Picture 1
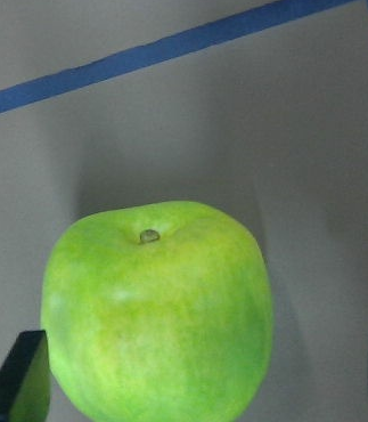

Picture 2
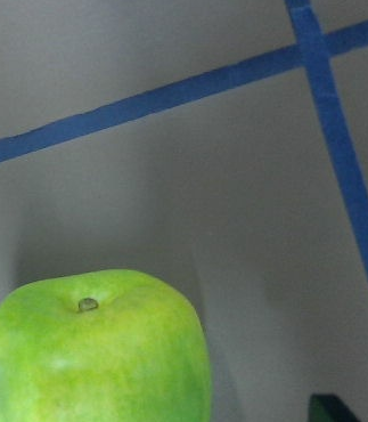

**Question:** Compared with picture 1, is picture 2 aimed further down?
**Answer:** no

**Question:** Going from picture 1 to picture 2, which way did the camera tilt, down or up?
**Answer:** up

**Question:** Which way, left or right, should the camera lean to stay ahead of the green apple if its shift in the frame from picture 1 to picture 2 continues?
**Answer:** left

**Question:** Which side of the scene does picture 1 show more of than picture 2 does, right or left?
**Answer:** left

